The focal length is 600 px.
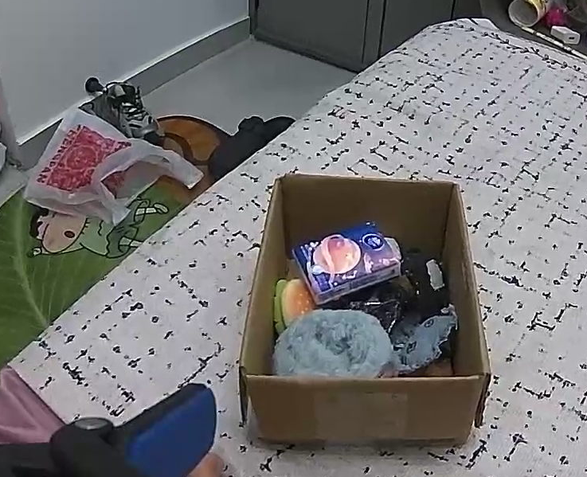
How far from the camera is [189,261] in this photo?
1.741ft

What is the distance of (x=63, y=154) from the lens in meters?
1.255

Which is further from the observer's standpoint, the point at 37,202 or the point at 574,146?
the point at 37,202

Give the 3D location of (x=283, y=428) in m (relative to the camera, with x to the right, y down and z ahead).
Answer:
(-0.010, 0.127, 0.385)

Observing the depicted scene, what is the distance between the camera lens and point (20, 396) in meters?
0.434

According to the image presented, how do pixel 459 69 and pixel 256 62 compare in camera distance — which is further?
pixel 256 62

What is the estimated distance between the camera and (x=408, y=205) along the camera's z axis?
0.486 meters

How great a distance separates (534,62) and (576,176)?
29.0cm

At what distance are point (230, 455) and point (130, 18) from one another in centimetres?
137.6

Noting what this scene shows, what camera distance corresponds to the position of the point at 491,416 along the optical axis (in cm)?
41.1

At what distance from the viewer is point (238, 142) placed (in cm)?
135.9

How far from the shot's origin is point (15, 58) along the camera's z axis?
125.6cm

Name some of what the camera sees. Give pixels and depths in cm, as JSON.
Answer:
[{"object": "open cardboard box", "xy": [367, 401], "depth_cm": 35.4}, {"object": "blue tissue pack", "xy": [349, 258], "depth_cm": 45.4}, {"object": "blue cloth", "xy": [424, 334], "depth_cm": 43.0}, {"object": "green leaf mat", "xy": [18, 267], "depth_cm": 114.8}]

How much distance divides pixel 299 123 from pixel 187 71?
1157mm

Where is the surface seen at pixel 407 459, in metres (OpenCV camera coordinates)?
(0.076, 0.155, 0.392)

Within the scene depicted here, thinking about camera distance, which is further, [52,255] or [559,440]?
[52,255]

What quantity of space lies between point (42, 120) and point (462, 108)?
1110 mm

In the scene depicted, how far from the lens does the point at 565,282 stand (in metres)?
0.501
